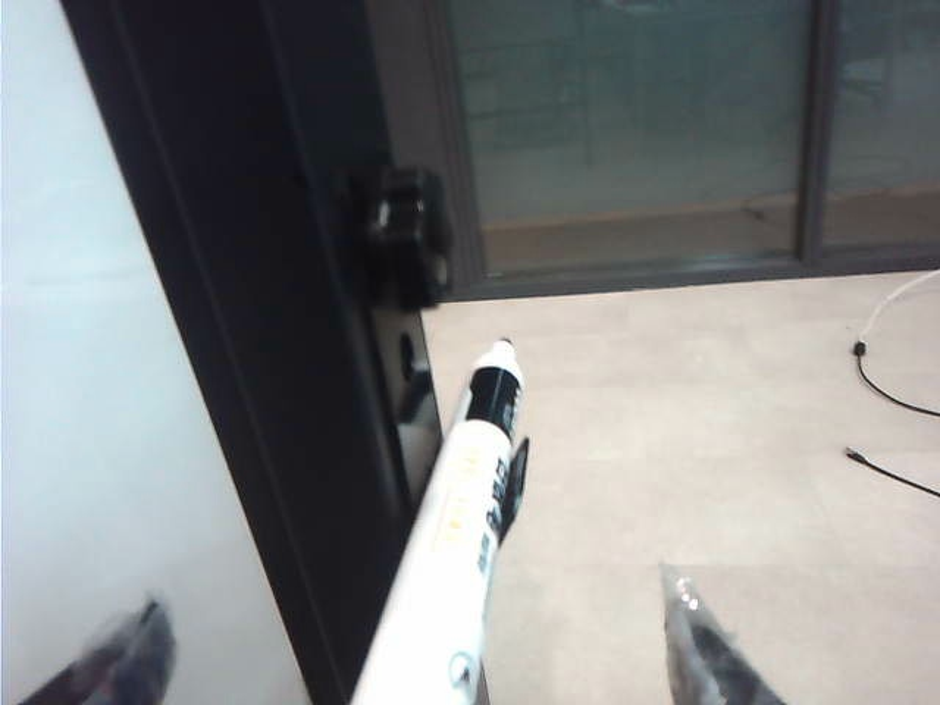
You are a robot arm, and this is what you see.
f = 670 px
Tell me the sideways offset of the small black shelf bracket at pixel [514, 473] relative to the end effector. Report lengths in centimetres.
It's 1.5 centimetres right.

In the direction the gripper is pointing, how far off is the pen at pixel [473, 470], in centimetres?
About 3.1 centimetres, forward only.

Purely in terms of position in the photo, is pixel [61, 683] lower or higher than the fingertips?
Pixel [61, 683] is lower in the photo.

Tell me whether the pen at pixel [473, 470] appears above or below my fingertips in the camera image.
The pen at pixel [473, 470] appears above the fingertips in the camera image.

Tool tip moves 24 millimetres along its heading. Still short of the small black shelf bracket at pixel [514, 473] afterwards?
yep

